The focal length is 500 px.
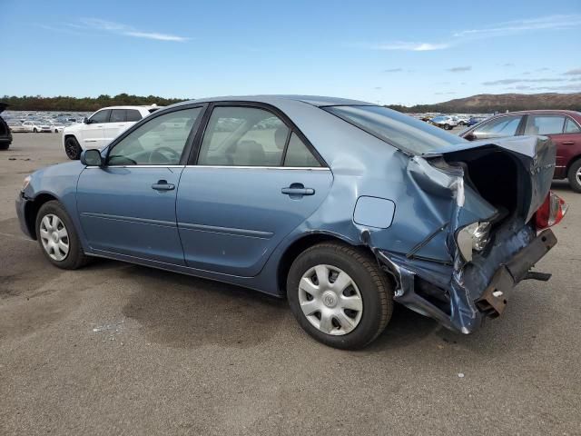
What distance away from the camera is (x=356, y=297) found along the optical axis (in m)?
2.96

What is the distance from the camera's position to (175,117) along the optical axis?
395 cm

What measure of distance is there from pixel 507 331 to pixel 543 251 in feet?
2.07

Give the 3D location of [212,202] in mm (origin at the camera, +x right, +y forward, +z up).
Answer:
(-540, 3455, 111)

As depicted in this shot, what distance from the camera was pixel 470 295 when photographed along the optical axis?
2697mm

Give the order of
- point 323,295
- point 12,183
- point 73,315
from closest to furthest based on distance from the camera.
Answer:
point 323,295 → point 73,315 → point 12,183

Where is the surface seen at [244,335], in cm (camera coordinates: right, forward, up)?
(-31, 336, -80)

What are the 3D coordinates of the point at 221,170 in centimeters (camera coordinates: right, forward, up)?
(-48, 350, 34)

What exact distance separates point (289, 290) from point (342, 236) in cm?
59

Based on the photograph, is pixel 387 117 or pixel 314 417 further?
pixel 387 117

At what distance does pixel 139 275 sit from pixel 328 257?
2.28 metres

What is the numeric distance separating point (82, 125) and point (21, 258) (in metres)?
12.7

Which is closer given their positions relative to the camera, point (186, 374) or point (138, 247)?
point (186, 374)

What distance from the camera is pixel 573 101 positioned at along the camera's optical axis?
41.3 m

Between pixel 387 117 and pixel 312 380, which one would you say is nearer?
pixel 312 380

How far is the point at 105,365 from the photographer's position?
2.98 m

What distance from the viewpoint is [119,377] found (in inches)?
112

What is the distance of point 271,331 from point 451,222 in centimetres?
146

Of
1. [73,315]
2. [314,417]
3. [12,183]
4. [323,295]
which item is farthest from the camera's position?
[12,183]

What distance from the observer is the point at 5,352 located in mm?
3143

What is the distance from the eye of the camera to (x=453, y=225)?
266 centimetres

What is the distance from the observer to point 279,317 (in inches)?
144

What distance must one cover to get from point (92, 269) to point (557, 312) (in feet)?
13.2
